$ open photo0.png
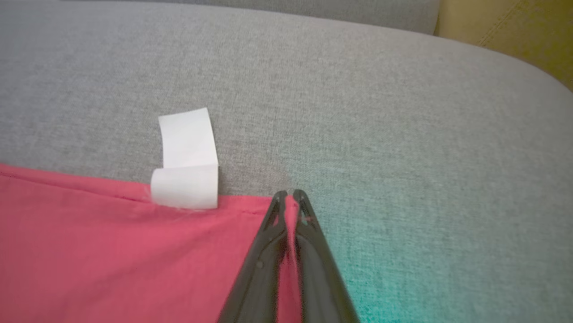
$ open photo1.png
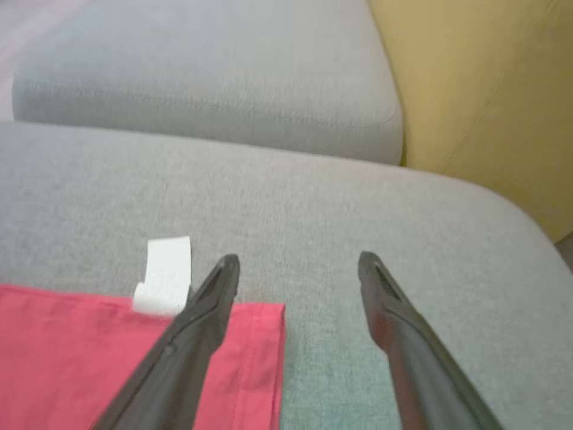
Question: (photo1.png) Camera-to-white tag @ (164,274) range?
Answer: about 17 centimetres

